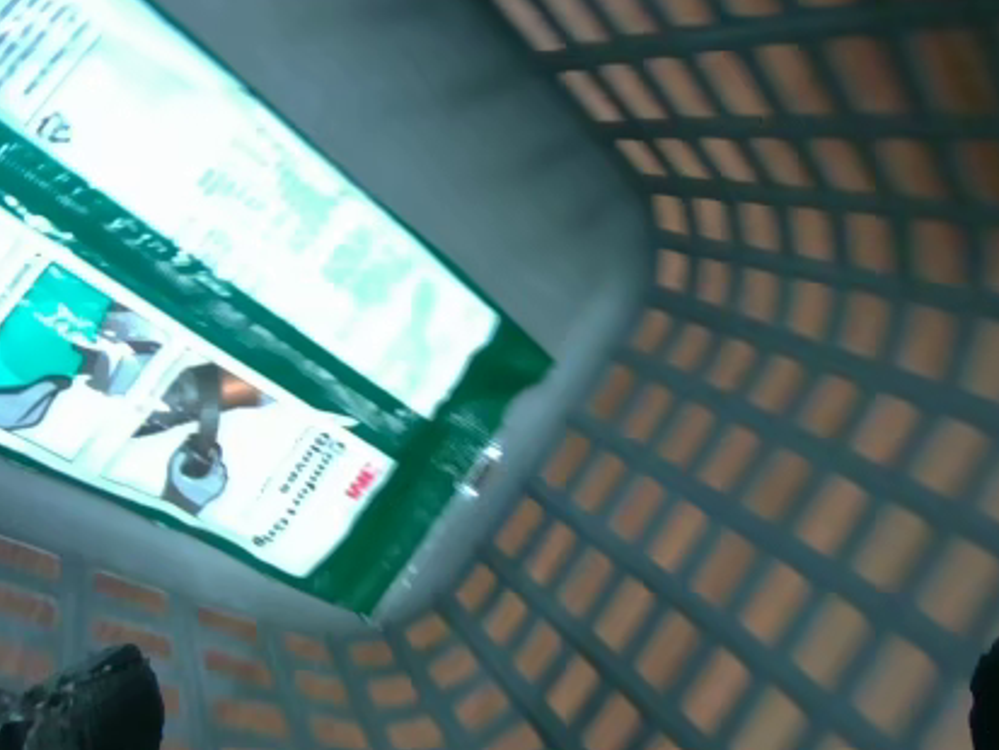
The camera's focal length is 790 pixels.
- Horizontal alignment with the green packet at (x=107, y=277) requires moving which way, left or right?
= left
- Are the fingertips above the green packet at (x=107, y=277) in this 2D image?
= no
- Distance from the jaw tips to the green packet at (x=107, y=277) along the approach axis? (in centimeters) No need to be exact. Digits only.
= 16
